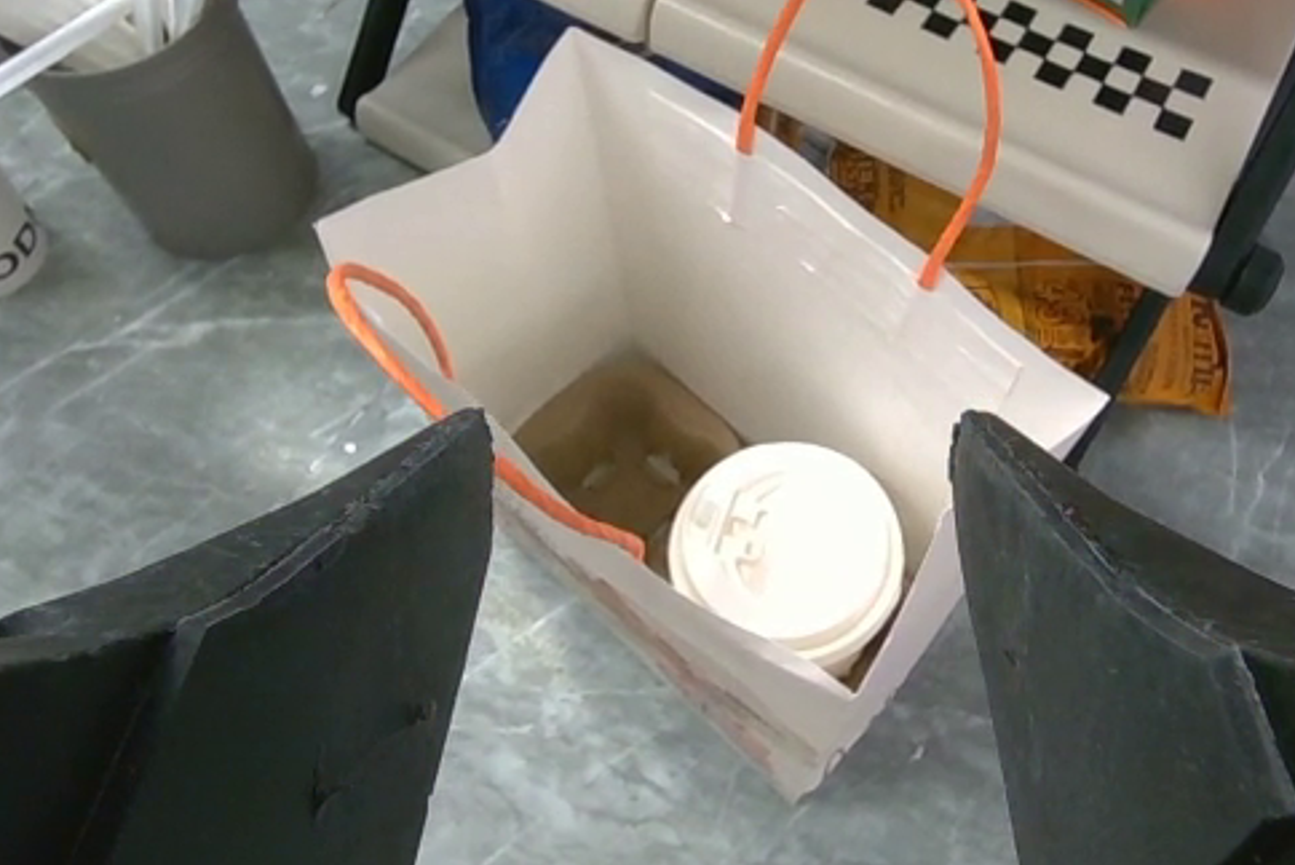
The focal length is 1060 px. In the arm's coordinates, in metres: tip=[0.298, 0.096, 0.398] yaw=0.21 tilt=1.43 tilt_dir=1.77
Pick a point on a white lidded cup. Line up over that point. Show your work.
White lidded cup: pixel (790, 550)
Going straight down, the gripper lands at: (732, 788)
Error right in the image ≈ 0.021 m
Error up in the image ≈ 0.066 m
Image right, in the arm's axes = (cos(yaw), sin(yaw)) = (cos(0.21), sin(0.21)) = (0.978, 0.208)
Image up, in the arm's axes = (-sin(yaw), cos(yaw)) = (-0.208, 0.978)
Move = error right × image right + error up × image up = 0.021 × (0.978, 0.208) + 0.066 × (-0.208, 0.978) = (0.007, 0.069) m
Goal = tip + move = (0.298, 0.096) + (0.007, 0.069) = (0.305, 0.165) m
Distance to move = √(0.007² + 0.069²) = 0.069 m
Lined up before the move (within 0.02 m)? 0.069 ≥ 0.02, so no
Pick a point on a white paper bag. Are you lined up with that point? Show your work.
White paper bag: pixel (688, 242)
Going straight down, the gripper lands at: (732, 788)
Error right in the image ≈ -0.019 m
Error up in the image ≈ 0.170 m
Image right, in the arm's axes = (cos(yaw), sin(yaw)) = (cos(0.21), sin(0.21)) = (0.978, 0.208)
Image up, in the arm's axes = (-sin(yaw), cos(yaw)) = (-0.208, 0.978)
Move = error right × image right + error up × image up = -0.019 × (0.978, 0.208) + 0.170 × (-0.208, 0.978) = (-0.054, 0.162) m
Goal = tip + move = (0.298, 0.096) + (-0.054, 0.162) = (0.244, 0.258) m
Distance to move = √((-0.054)² + 0.162²) = 0.171 m
Lined up (within 0.02 m)? 0.171 ≥ 0.02, so no
